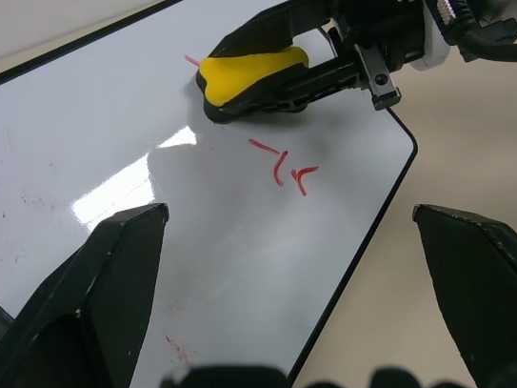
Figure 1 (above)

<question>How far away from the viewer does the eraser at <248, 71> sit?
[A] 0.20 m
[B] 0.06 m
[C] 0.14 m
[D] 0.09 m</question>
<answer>A</answer>
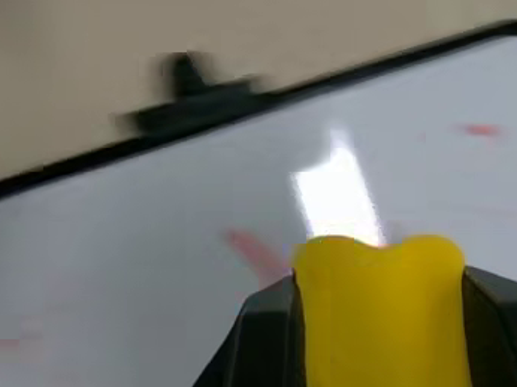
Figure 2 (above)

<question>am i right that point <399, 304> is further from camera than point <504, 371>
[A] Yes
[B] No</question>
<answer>A</answer>
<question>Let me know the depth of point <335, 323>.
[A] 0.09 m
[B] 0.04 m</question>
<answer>A</answer>
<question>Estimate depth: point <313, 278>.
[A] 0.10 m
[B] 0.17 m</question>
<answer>A</answer>
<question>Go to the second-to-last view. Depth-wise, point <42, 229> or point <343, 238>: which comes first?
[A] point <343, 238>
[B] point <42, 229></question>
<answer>B</answer>
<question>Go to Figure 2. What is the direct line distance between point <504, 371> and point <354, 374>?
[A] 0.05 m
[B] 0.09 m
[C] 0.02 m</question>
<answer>C</answer>
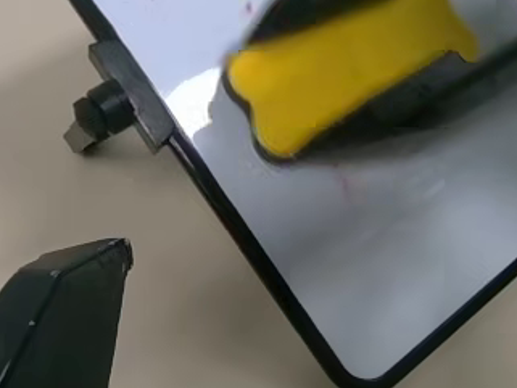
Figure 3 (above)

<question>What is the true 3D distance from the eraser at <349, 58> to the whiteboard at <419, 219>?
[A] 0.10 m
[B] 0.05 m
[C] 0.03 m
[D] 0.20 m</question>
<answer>B</answer>
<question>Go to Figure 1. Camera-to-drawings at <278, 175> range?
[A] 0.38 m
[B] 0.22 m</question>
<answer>B</answer>
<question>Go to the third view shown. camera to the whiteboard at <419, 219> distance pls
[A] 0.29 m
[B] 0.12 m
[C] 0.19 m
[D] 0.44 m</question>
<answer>C</answer>
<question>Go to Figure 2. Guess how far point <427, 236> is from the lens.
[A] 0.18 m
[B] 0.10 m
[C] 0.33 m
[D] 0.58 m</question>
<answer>B</answer>
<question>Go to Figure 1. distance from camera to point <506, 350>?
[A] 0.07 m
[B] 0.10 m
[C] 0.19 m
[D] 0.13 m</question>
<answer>A</answer>
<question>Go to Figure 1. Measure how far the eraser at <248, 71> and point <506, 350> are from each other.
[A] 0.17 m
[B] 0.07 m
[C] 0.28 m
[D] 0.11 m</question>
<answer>A</answer>
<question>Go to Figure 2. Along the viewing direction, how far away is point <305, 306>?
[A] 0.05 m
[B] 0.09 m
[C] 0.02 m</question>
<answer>B</answer>
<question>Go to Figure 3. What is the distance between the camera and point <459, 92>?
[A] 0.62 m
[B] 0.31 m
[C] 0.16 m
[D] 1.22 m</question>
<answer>C</answer>
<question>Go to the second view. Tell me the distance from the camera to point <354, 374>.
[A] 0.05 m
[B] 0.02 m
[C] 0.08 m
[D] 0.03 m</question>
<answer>C</answer>
